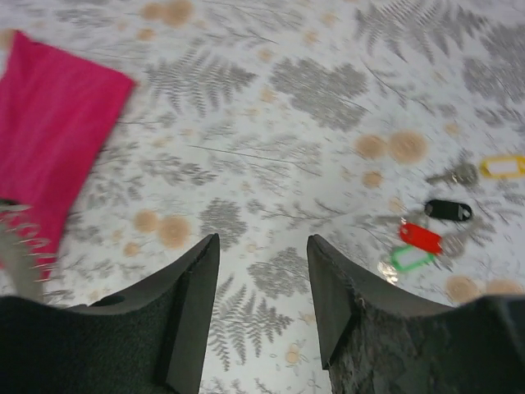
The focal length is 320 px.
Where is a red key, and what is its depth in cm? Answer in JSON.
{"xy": [416, 235], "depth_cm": 33.4}
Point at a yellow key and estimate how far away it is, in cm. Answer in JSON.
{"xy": [498, 166], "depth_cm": 33.8}
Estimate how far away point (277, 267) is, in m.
0.356
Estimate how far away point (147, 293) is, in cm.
8.1
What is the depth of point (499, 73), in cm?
36.2
